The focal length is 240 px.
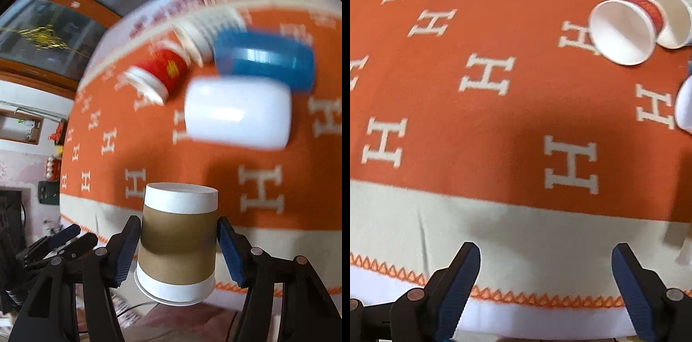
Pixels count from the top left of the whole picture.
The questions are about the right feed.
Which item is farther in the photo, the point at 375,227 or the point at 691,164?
the point at 691,164

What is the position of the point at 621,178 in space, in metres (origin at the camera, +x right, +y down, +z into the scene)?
(0.089, 0.006, 0.205)

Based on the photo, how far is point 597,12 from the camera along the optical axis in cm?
20.0

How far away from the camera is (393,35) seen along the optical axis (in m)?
0.23

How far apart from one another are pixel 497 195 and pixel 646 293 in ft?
0.47

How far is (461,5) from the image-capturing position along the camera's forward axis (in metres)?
0.24

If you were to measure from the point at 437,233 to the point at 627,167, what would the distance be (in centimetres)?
17.7

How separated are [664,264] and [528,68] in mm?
232

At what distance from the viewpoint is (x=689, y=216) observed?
0.654 ft

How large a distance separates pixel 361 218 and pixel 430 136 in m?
0.10

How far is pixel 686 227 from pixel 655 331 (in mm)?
186

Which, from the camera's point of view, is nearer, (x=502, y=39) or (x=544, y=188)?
(x=544, y=188)

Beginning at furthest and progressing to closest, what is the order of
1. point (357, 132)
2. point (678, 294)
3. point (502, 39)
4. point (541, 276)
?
point (502, 39) > point (357, 132) > point (541, 276) > point (678, 294)

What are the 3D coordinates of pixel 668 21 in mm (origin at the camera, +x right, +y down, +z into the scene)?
(172, -187, 215)

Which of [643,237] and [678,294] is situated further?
[643,237]

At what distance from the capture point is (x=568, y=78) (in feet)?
0.74

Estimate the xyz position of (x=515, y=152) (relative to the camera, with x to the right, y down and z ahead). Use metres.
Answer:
(-0.004, -0.015, 0.206)

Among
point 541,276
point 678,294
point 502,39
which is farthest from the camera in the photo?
point 502,39

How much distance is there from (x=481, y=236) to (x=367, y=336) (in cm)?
13.3

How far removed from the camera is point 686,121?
0.20 m

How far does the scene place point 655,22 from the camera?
7.18 inches

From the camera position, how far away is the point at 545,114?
21.5 centimetres

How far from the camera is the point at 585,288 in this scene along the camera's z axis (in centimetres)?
18.2
